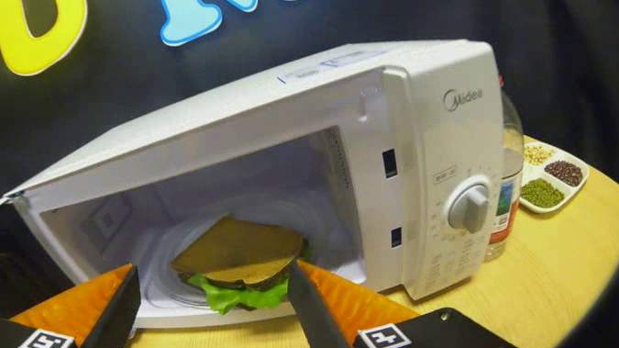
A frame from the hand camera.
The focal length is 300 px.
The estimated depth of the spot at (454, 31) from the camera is 18.3 in.
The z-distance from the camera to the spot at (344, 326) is 3.9 in.
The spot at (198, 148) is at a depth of 6.1 in.
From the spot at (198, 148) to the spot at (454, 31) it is 21.6 in.
